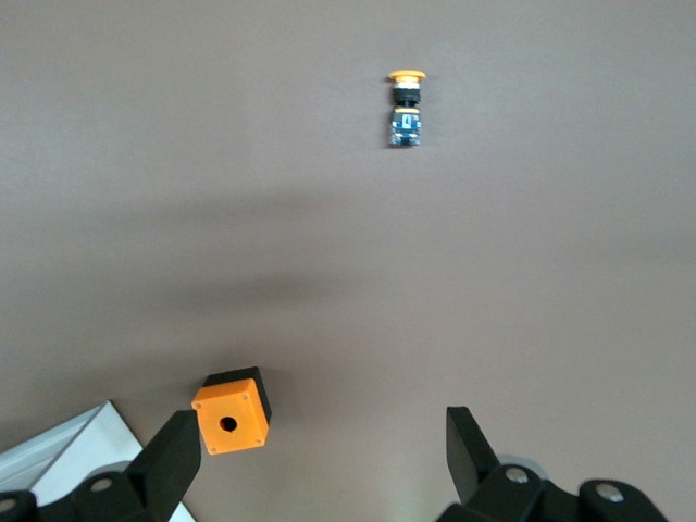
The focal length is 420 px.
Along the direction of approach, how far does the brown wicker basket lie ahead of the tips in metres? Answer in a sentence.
I don't see the brown wicker basket anywhere in the frame.
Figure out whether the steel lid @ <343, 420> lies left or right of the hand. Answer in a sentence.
I'd need a view that shows the steel lid, and this one doesn't.
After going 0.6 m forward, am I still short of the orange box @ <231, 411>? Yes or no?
No.
